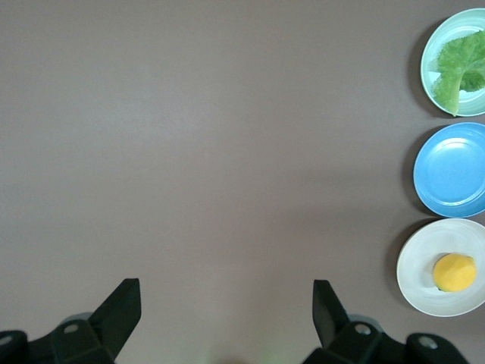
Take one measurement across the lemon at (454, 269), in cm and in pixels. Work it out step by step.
True size: about 7.8 cm
Edge pixels: (454, 253), (454, 291)
Size in the image = 291 - 253 = 38 px
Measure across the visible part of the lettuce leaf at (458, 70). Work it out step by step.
True size: about 13.1 cm
Edge pixels: (458, 38), (458, 106)
Size in the image = 106 - 38 = 68 px
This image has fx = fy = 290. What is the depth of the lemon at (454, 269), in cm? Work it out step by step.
Distance from the camera = focal length * true size / size in the image = 290 * 7.8 / 38 = 59.5 cm
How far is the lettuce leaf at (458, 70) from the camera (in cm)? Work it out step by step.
Distance from the camera = focal length * true size / size in the image = 290 * 13.1 / 68 = 55.9 cm
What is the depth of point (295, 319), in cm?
68.0
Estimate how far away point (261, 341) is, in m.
0.690
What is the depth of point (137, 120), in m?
0.615
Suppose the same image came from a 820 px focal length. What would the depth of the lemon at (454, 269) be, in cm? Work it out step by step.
Distance from the camera = focal length * true size / size in the image = 820 * 7.8 / 38 = 168.3 cm
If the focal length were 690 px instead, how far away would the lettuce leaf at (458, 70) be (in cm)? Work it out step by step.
Distance from the camera = focal length * true size / size in the image = 690 * 13.1 / 68 = 132.9 cm
